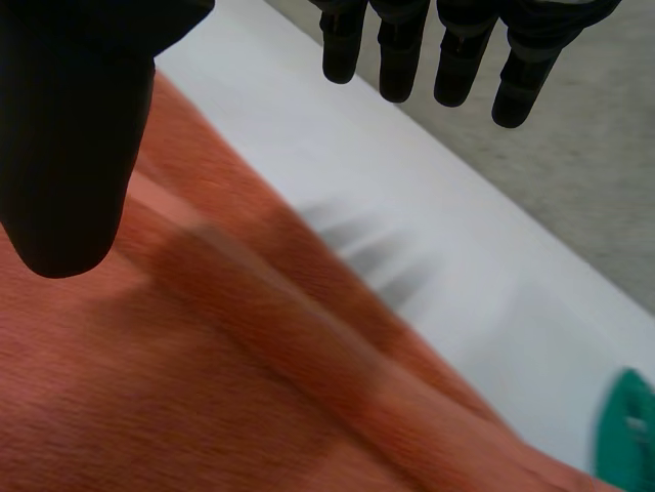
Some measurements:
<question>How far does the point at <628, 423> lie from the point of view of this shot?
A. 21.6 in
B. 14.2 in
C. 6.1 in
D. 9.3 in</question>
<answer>D</answer>
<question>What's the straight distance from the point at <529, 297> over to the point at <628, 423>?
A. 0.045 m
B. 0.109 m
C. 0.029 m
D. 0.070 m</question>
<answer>B</answer>
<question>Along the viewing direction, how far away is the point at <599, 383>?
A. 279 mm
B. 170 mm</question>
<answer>A</answer>
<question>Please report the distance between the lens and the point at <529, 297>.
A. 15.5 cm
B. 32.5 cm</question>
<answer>B</answer>
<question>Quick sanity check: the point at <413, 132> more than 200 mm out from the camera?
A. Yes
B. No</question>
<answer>A</answer>
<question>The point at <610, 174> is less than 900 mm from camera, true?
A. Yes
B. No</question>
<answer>A</answer>
